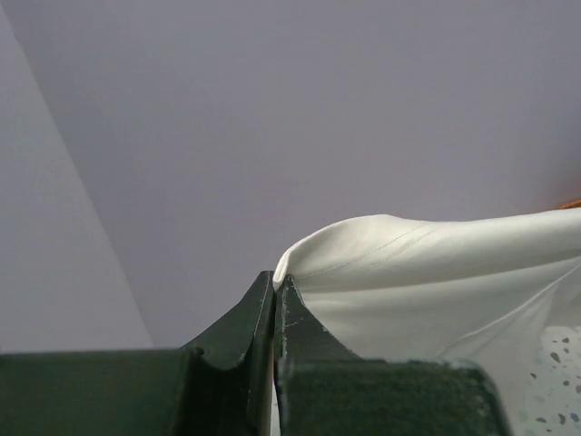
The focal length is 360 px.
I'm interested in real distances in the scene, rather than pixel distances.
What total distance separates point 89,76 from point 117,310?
33.2 cm

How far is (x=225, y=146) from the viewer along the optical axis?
54.5 cm

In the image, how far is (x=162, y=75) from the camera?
479 millimetres

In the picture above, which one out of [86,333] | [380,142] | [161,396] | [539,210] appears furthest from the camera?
[539,210]

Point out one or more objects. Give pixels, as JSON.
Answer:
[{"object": "cloth", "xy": [427, 262]}]

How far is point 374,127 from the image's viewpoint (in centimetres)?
61.7

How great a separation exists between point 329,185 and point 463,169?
301 millimetres

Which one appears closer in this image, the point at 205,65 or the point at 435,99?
the point at 205,65

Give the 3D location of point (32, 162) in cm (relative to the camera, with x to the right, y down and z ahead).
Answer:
(-31.7, -7.1, 42.0)

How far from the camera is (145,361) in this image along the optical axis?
33 mm

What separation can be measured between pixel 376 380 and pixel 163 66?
0.530 m

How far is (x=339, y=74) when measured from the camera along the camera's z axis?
0.561 m

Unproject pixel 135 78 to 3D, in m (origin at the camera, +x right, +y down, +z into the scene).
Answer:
(-0.215, -0.191, 0.470)

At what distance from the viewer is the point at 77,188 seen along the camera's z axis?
487 mm

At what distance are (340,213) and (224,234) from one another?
0.218 m

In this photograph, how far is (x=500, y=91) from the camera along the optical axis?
2.223 ft

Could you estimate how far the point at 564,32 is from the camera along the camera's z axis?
672 mm

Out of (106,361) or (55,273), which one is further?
(55,273)
